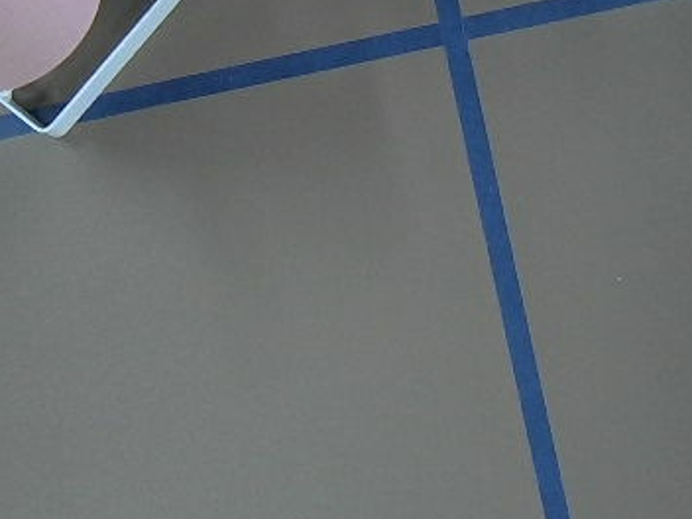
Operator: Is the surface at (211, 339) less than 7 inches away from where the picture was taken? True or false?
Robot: false
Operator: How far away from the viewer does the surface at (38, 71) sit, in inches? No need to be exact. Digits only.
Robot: 13
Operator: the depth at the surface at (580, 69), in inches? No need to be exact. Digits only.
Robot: 15
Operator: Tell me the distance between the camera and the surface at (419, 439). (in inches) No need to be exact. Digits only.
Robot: 15
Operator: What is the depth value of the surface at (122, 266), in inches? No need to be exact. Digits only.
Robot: 15
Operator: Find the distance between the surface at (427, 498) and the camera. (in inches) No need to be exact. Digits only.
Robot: 15
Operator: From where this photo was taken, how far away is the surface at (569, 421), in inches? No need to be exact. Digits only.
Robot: 15
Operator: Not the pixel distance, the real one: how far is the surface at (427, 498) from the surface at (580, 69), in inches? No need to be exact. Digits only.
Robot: 7
